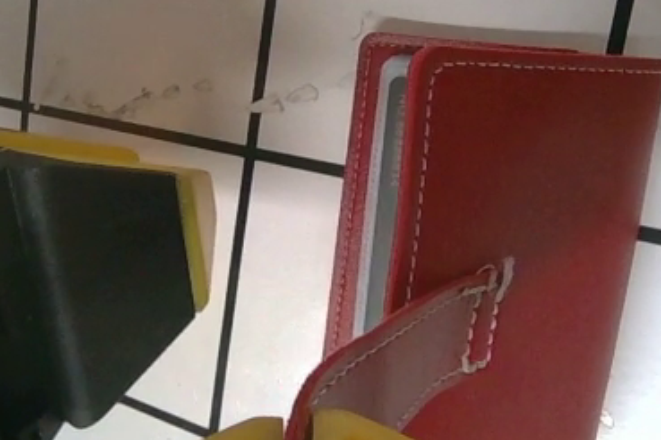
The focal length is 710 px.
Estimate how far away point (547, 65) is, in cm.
14.3
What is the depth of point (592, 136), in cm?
15.3
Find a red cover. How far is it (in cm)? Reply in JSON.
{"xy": [488, 394], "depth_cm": 15.2}
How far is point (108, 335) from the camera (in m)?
0.15
